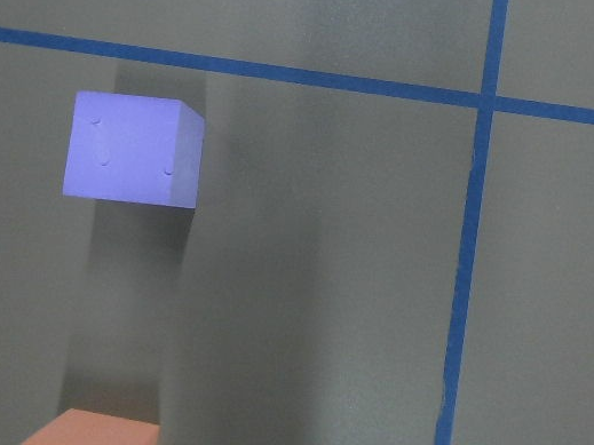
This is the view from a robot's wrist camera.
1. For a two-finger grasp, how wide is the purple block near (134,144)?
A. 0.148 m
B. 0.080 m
B
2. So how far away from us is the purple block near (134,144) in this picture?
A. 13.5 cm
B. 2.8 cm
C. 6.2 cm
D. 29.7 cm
D
